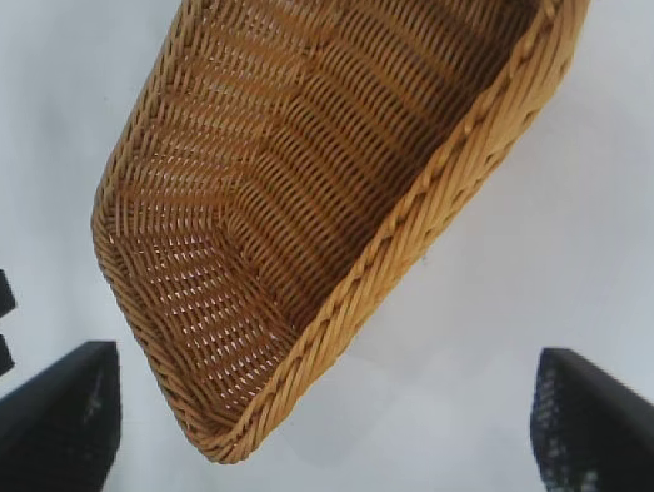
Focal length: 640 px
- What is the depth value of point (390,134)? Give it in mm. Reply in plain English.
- Point (390,134) sits 335 mm from the camera.
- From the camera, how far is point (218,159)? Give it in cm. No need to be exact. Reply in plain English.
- Point (218,159) is at a depth of 38 cm.
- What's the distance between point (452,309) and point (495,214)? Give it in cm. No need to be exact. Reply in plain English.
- Going straight from point (452,309) to point (495,214) covers 5 cm.
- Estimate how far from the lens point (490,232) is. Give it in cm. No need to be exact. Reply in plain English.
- The distance between the lens and point (490,232) is 30 cm.
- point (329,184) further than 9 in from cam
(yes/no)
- yes
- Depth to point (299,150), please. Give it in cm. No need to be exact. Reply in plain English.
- The distance between the lens and point (299,150) is 38 cm.
